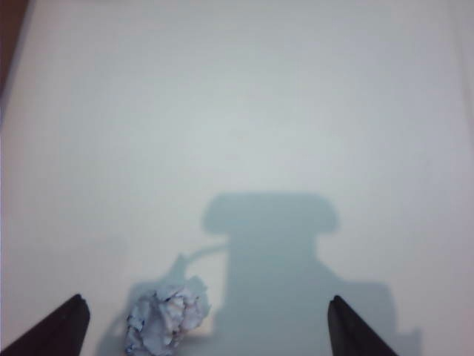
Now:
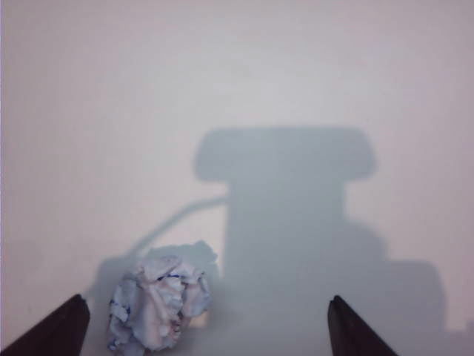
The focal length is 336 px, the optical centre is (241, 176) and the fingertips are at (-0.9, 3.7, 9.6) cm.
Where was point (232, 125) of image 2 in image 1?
[230, 192]
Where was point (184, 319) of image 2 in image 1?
[182, 331]
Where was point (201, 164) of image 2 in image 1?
[208, 222]
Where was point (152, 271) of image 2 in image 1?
[162, 294]
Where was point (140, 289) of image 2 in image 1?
[152, 308]
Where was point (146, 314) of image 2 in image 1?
[154, 327]
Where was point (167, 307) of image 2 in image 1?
[172, 320]
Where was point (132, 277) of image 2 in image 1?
[147, 299]
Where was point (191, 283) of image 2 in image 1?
[190, 303]
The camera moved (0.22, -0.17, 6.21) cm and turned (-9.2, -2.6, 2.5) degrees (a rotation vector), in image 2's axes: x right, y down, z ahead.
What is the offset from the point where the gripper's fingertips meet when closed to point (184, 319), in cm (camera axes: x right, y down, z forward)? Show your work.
In image 1: (182, 331)
Lens distortion: small
With the camera's turn undone = (182, 331) rotated by (9.2, 2.6, -2.5) degrees = (206, 271)
Parallax in y = 271 − 319 = -48 px
Pixels from centre = 271 − 176 = 95 px
Depth = (focal length × move down − pixels from centre × move ahead) / parallax = (336 × (-0.17) − 95 × 6.21) / (-48) = (-57.12 − 589.95) / (-48) = -647.07 / (-48) = 13.5 cm
Right of the camera = (x − centre x) × depth / focal length = (184 − 241) × 13.5 / 336 = -2.3 cm
Down from the camera = (y − centre y) × depth / focal length = (319 − 176) × 13.5 / 336 = 5.7 cm
From the fingertips = (right, down, depth) − fingertips = (-2.3, 5.7, 13.5) − (-0.9, 3.7, 9.6) = (-1.4, 2.0, 3.9) cm
Would the fingertips close on that exact spot? no
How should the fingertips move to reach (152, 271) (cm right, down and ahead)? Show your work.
In image 1: (162, 294)
Lens distortion: small
With the camera's turn undone = (162, 294) rotated by (9.2, 2.6, -2.5) degrees = (185, 238)
Parallax in x = 185 − 152 = 33 px
Pixels from centre = 185 − 241 = -56 px
Depth = (focal length × move right − pixels from centre × move ahead) / parallax = (336 × 0.22 − (-56) × 6.21) / 33 = (73.92 − (-347.76)) / 33 = 421.68 / 33 = 12.8 cm
Right of the camera = (x − centre x) × depth / focal length = (152 − 241) × 12.8 / 336 = -3.4 cm
Down from the camera = (y − centre y) × depth / focal length = (271 − 176) × 12.8 / 336 = 3.6 cm
From the fingertips = (right, down, depth) − fingertips = (-3.4, 3.6, 12.8) − (-0.9, 3.7, 9.6) = (-2.5, -0.1, 3.2) cm
Would the fingertips close on that exact spot? no
